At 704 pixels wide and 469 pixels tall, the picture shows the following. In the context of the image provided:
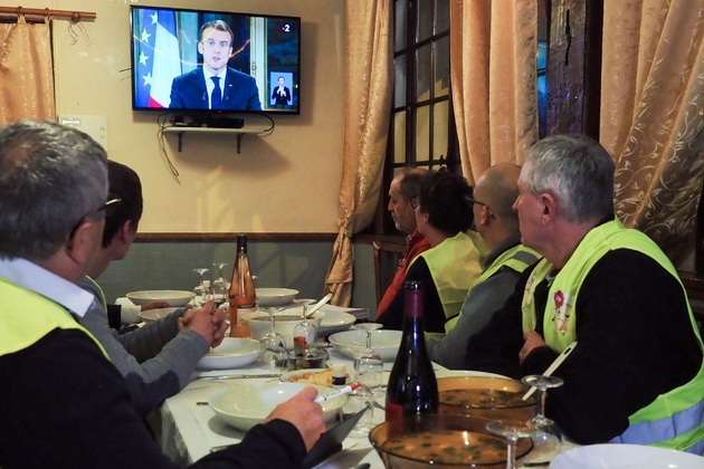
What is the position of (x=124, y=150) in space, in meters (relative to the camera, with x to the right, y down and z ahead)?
(-1.45, -0.54, 4.68)

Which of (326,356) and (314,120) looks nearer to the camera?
(326,356)

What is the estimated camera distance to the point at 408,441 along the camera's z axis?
3.52 ft

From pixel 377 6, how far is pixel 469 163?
5.50 ft

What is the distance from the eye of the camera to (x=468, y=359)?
6.66 feet

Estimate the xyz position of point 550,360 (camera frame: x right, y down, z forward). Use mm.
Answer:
(422, 267, 1559)

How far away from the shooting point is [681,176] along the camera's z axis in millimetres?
2104

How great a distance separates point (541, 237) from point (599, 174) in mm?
201

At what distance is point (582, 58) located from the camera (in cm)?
263

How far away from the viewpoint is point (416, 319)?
133 cm

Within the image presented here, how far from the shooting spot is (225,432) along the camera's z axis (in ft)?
4.42

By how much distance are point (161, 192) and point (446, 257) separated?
2.70 metres

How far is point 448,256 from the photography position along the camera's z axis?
261 centimetres

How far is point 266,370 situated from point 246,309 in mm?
612

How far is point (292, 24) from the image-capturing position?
4.80 meters

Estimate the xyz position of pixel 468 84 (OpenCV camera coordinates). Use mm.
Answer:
(520, -670, 3266)

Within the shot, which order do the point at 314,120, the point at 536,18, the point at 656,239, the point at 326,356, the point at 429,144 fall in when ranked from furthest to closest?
the point at 314,120 → the point at 429,144 → the point at 536,18 → the point at 656,239 → the point at 326,356

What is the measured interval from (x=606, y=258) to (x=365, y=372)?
1.79ft

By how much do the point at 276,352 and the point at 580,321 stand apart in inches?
30.2

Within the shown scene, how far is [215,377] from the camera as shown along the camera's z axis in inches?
70.0

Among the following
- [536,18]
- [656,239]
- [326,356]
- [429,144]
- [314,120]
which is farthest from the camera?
[314,120]

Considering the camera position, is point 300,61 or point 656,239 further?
point 300,61

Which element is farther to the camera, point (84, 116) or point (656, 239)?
point (84, 116)
